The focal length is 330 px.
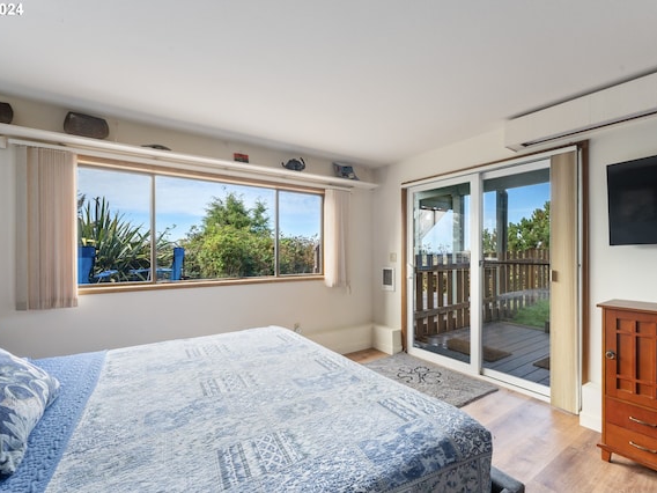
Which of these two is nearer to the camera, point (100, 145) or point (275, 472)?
point (275, 472)

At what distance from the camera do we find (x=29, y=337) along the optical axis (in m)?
2.61

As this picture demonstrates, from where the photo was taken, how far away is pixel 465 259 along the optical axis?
137 inches

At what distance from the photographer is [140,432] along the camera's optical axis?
116cm

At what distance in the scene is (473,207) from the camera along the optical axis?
3319 millimetres

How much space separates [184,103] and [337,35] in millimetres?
1445

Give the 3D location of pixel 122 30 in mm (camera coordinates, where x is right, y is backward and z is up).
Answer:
(-1073, -1745, 1125)

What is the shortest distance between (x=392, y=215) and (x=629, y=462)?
10.1 ft

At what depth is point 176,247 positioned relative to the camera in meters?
3.36

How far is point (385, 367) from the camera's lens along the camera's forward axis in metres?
3.60

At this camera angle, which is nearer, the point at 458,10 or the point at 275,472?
the point at 275,472

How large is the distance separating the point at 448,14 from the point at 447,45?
251mm

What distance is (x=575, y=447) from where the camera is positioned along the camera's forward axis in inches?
82.6

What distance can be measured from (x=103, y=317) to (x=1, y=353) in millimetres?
1486

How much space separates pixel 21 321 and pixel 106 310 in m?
0.53

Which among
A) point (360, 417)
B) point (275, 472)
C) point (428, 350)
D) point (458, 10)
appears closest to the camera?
point (275, 472)

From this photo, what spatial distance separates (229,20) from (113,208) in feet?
7.09

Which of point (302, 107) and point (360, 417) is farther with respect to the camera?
point (302, 107)

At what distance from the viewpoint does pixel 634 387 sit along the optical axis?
1.88 metres

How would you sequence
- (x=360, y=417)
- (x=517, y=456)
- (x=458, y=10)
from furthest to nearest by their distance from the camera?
(x=517, y=456) → (x=458, y=10) → (x=360, y=417)

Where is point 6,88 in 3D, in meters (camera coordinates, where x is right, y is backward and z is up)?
(-2.26, -2.39, 1.11)

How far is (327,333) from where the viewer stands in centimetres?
402

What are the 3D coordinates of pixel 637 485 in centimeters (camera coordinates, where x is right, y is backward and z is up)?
(172, -174, -133)
